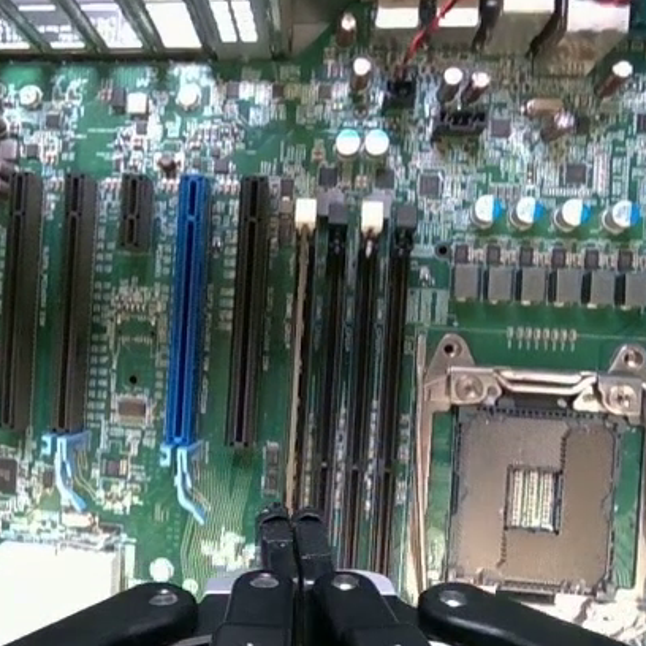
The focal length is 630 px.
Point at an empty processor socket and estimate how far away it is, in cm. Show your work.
Position in the image: (526, 475)
Edge pixels: (527, 587), (538, 410)
Size in the image = √((538 − 527)² + (587 − 410)²) = 177 px
True size ≈ 5.7 cm
Depth = focal length × true size ÷ size in the image = 630 × 5.7 ÷ 177 = 20.3 cm
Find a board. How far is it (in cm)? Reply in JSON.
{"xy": [117, 111], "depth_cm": 21.9}
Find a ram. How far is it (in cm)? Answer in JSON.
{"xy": [303, 368], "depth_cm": 20.8}
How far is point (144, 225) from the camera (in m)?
0.213
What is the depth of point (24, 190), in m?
0.214
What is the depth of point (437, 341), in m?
0.205
